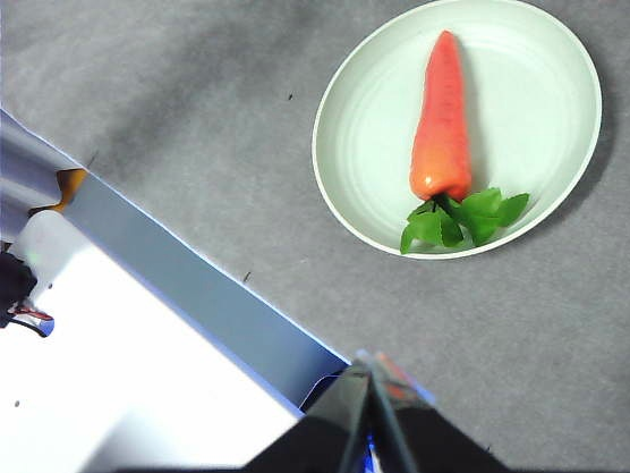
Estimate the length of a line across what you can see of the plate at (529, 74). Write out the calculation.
True size ~ 19.8 cm
Opposite edges: (314, 129), (598, 129)
Size in the image = 598 - 314 = 284 px
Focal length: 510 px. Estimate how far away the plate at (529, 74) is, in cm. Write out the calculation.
Depth = focal length * true size / size in the image = 510 * 19.8 / 284 = 35.6 cm
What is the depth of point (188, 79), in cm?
48.0
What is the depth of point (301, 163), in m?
0.416
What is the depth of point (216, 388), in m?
0.389
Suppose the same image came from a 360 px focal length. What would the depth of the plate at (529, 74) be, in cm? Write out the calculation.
Depth = focal length * true size / size in the image = 360 * 19.8 / 284 = 25.1 cm
